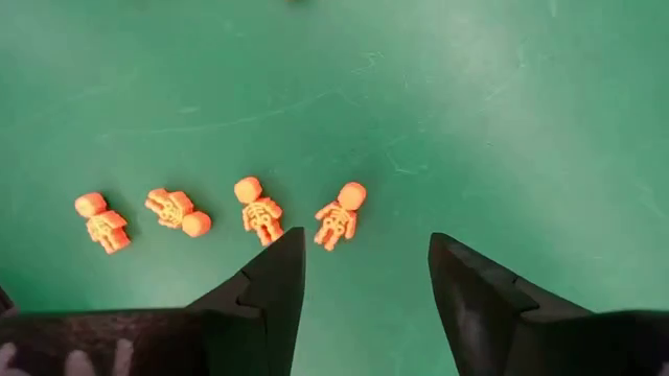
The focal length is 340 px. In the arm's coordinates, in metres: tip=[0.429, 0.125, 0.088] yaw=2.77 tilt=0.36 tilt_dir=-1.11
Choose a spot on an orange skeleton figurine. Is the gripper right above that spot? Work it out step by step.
Orange skeleton figurine: at (338, 215)
Spot straight below the gripper: (392, 210)
Error right in the image ≈ -0.025 m
Error up in the image ≈ -0.001 m
Image right, in the arm's axes = (cos(yaw), sin(yaw)) = (cos(2.77), sin(2.77)) = (-0.932, 0.363)
Image up, in the arm's axes = (-sin(yaw), cos(yaw)) = (-0.363, -0.932)
Move = error right × image right + error up × image up = -0.025 × (-0.932, 0.363) + (-0.001) × (-0.363, -0.932) = (0.024, -0.008) m
Target = tip + move = (0.429, 0.125) + (0.024, -0.008) = (0.453, 0.117) m
Distance to move = √(0.024² + (-0.008)²) = 0.025 m
Lined up (within 0.02 m)? 0.025 ≥ 0.02, so no
